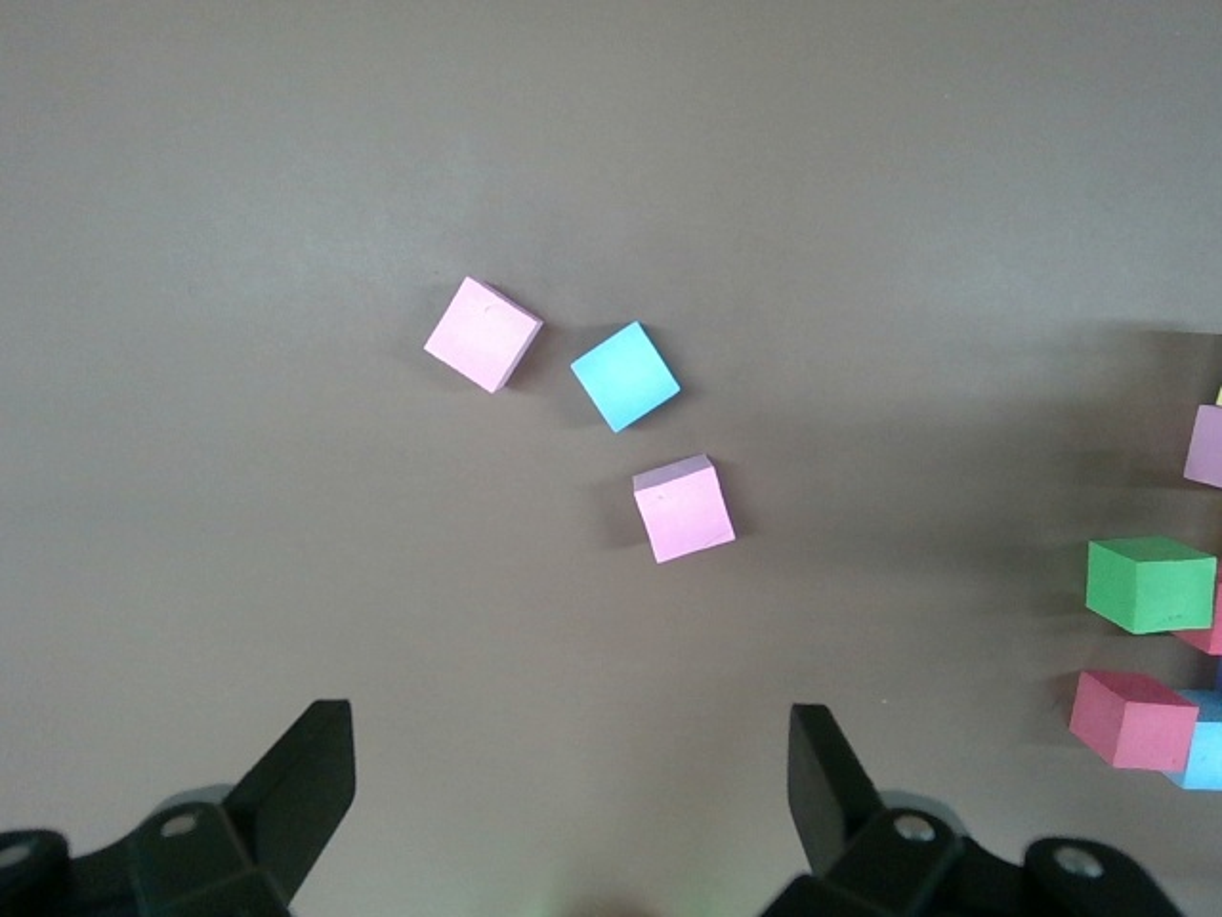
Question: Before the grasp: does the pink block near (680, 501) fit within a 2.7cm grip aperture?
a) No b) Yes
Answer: a

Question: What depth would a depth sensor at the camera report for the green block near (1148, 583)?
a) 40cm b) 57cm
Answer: b

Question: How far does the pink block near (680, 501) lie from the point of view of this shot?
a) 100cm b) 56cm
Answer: b

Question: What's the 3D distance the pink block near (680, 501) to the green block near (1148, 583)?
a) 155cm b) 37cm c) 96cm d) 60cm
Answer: b

